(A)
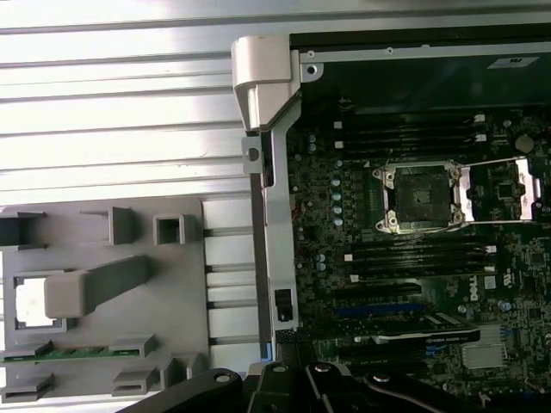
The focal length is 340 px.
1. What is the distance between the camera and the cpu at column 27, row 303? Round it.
35 centimetres
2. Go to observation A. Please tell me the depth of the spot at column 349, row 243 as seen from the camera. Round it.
36 centimetres
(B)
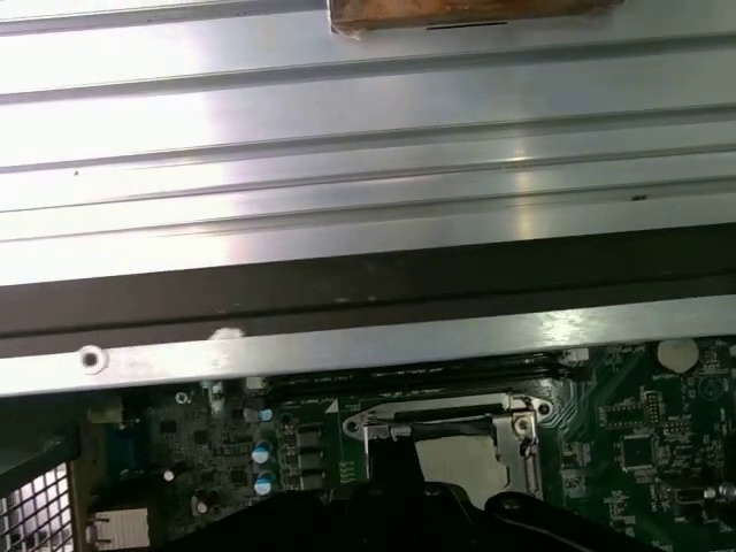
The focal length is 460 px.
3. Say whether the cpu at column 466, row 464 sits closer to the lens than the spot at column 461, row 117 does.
Yes
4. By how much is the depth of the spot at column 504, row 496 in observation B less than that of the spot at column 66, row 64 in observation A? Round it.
27 centimetres
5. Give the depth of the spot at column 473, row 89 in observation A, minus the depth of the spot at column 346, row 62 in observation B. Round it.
6 centimetres
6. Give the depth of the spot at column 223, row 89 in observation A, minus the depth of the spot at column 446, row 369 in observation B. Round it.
16 centimetres
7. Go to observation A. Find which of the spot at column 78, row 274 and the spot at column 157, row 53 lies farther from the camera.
The spot at column 157, row 53
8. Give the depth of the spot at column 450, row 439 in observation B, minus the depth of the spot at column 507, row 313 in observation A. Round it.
-14 centimetres
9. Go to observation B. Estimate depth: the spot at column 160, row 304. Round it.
7 centimetres
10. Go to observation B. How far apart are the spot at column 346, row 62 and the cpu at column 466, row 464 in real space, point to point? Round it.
22 centimetres
